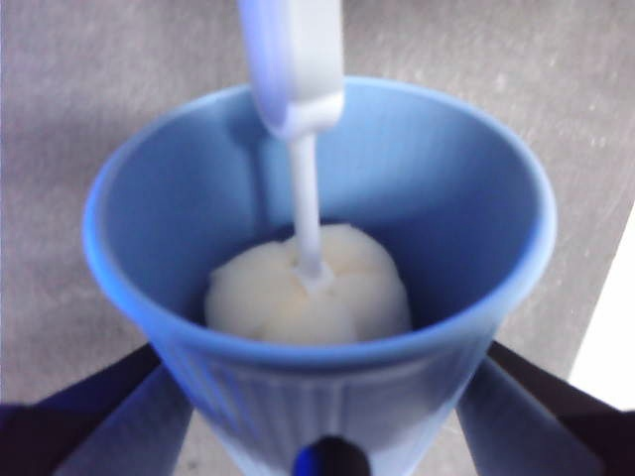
Which has the larger depth value, the spot at pixel (534, 389) or the spot at pixel (459, 333)?
Answer:
The spot at pixel (534, 389) is further.
Which has the larger depth value, the spot at pixel (564, 75) or the spot at pixel (72, 438)?
Answer:
The spot at pixel (564, 75) is further.
Which has the larger depth value, the spot at pixel (88, 186) or the spot at pixel (90, 380)?
Answer:
The spot at pixel (88, 186) is further.
depth from camera for the spot at pixel (499, 202)
Answer:
I'd say 9.2 cm.
In the actual world, the spot at pixel (564, 75) is how far from the spot at pixel (499, 202)?
Answer:
Just about 34.8 cm.
How far from the spot at pixel (88, 186) is the spot at pixel (72, 438)?
Answer:
~10.3 cm
Q: distance between the spot at pixel (534, 389) and the spot at pixel (459, 333)?
Answer:
They're about 4.8 cm apart.
